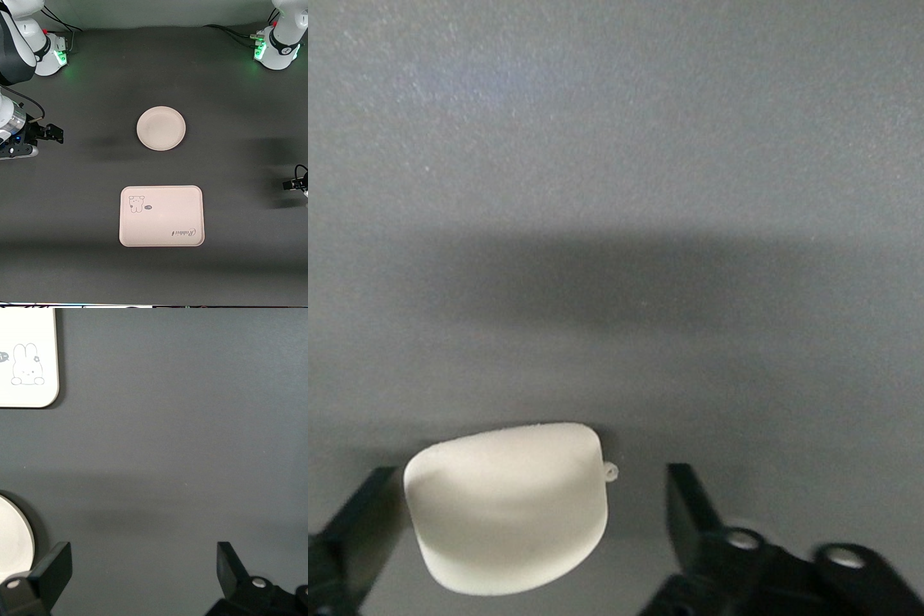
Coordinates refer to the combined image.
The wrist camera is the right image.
[request] The bun seen at (x=509, y=509) — how wide is it in reality in m?
[reply] 0.06 metres.
